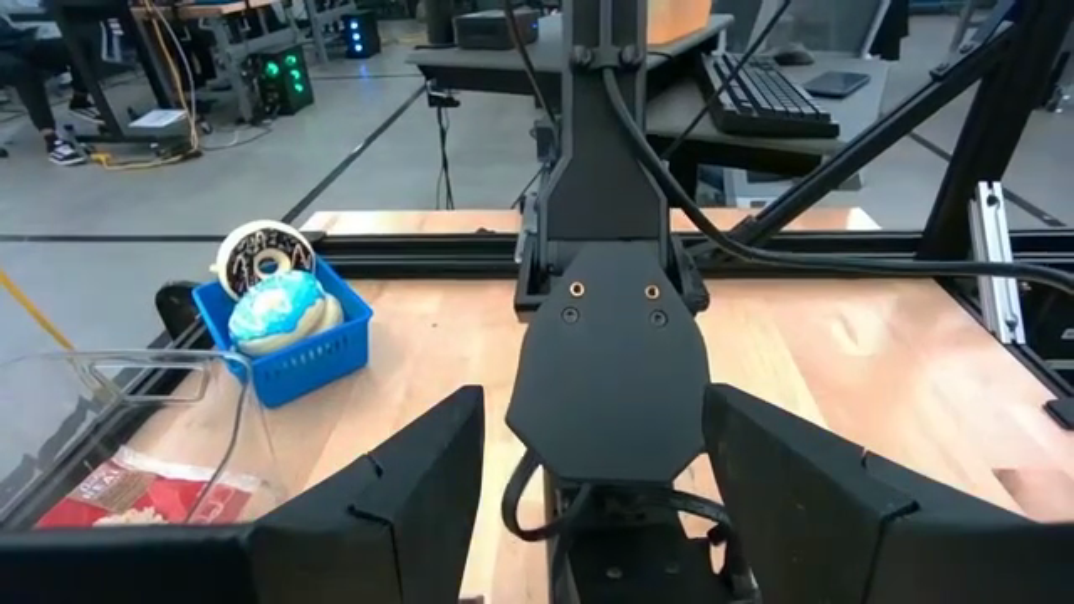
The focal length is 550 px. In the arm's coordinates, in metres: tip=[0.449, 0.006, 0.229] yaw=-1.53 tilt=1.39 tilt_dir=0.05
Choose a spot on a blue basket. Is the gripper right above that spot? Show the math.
Blue basket: at (319, 359)
Spot straight below the gripper: below the picture
Gap right in the picture ≈ -0.196 m
Gap up in the picture ≈ 0.269 m
Picture right, in the arm's axes = (cos(yaw), sin(yaw)) = (cos(-1.53), sin(-1.53)) = (0.041, -0.999)
Picture up, in the arm's axes = (-sin(yaw), cos(yaw)) = (0.999, 0.041)
Move = gap right × picture right + gap up × picture up = -0.196 × (0.041, -0.999) + 0.269 × (0.999, 0.041) = (0.261, 0.207) m
Goal = tip + move = (0.449, 0.006) + (0.261, 0.207) = (0.710, 0.213) m
Length of the move = √(0.261² + 0.207²) = 0.333 m
Lined up (within 0.02 m)? 0.333 ≥ 0.02, so no
